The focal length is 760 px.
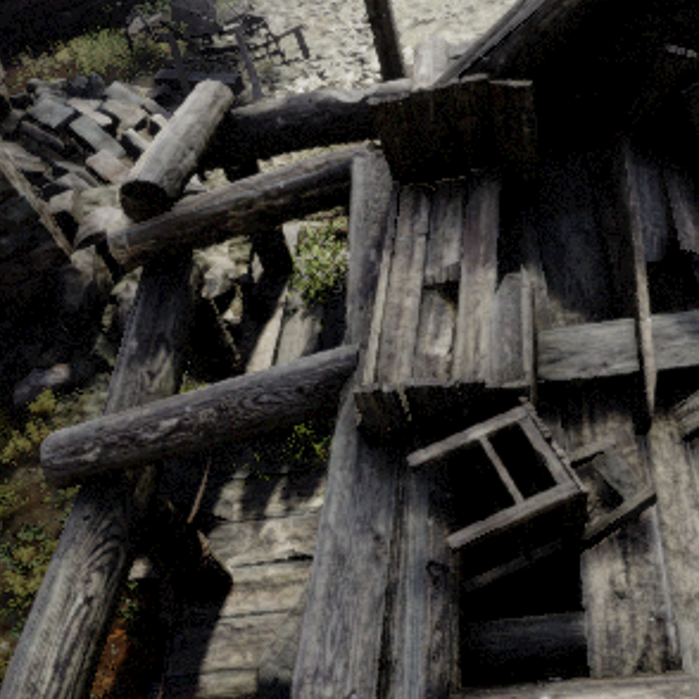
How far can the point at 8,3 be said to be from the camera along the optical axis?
57.0 feet

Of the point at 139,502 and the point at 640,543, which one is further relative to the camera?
the point at 139,502

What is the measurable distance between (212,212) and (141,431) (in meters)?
2.17

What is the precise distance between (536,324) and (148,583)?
5166mm

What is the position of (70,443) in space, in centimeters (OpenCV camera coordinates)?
(-187, 69, 540)

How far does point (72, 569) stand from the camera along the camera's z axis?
203 inches

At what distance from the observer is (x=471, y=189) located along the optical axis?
5227 mm

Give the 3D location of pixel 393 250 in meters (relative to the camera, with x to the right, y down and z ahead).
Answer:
(0.31, -0.59, 5.02)

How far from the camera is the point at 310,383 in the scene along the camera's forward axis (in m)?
4.69

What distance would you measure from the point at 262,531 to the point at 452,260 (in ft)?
13.1

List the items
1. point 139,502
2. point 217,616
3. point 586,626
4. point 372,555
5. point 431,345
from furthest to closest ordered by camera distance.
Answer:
point 217,616
point 139,502
point 431,345
point 372,555
point 586,626

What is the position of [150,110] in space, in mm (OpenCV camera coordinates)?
(-3347, -4011, 14644)

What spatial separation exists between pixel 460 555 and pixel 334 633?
28.7 inches

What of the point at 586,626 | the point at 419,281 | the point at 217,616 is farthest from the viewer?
the point at 217,616

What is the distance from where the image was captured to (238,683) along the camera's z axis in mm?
6590

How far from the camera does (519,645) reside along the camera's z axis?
3.32 m

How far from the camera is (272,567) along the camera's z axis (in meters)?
7.33

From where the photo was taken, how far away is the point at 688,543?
11.2ft

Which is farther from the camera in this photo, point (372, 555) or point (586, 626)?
point (372, 555)

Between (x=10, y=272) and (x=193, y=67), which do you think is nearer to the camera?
(x=10, y=272)

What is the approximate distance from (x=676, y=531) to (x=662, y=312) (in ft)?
4.92

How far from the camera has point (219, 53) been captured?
1606cm

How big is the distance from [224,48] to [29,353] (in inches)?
323
